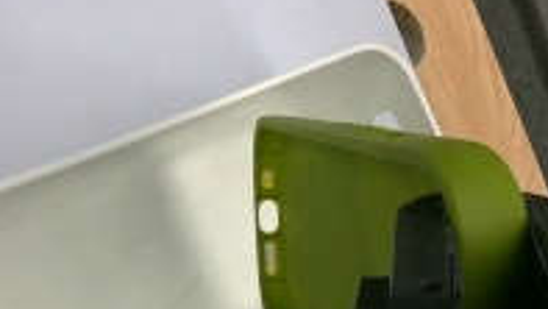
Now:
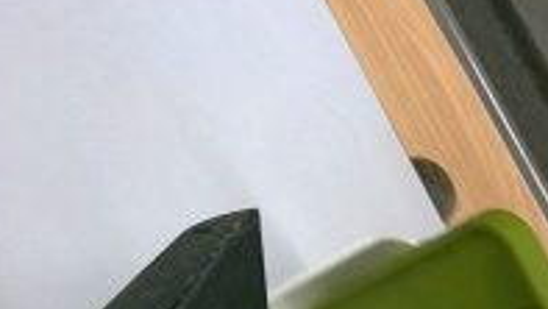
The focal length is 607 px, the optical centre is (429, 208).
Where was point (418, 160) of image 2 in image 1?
[392, 2]
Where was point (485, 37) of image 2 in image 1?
out of view
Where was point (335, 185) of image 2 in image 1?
[313, 11]
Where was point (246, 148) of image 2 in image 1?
out of view
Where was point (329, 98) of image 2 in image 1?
out of view
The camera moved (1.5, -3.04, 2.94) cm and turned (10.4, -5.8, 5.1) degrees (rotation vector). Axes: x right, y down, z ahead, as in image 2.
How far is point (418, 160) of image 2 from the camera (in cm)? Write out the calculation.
Same point in image 1: (392, 2)
Lens distortion: small
Corrected for the turn = (392, 2) rotated by (-10.4, 5.8, -5.1) degrees = (441, 120)
Parallax in y = 120 - 160 = -40 px
Pixels from centre = 120 - 208 = -88 px
Depth = (focal length · move down - pixels from centre · move ahead) / parallax = (607 · (-3.04) - (-88) · 2.94) / (-40) = (-1845.28 - (-258.72)) / (-40) = -1586.56 / (-40) = 39.7 cm
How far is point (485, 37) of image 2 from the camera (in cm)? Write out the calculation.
Same point in image 1: out of view, so can't triangulate
Depth by eye ≈ 141.2 cm
